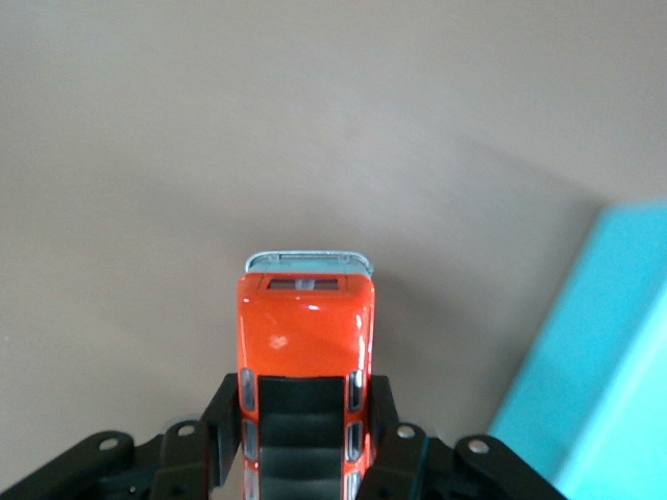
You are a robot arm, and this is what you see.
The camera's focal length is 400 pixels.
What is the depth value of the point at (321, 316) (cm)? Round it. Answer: 13 cm.
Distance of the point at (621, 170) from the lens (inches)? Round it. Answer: 10 in.
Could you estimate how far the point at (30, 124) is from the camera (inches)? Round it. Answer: 12 in.
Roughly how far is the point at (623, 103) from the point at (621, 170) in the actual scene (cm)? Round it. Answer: 4 cm.
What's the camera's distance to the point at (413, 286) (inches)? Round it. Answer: 11 in.
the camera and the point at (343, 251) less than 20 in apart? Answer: Yes.
